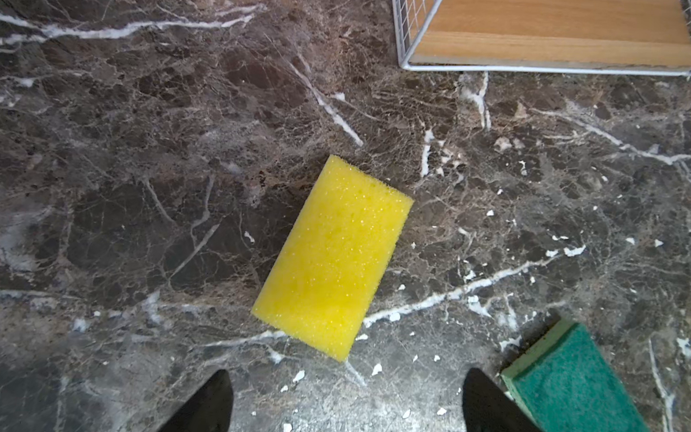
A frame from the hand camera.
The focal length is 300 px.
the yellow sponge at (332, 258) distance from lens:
200 millimetres
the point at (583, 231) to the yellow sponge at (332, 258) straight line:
220 millimetres
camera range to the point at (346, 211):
206 millimetres
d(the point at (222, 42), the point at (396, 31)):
144 millimetres
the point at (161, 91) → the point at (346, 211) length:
162 millimetres
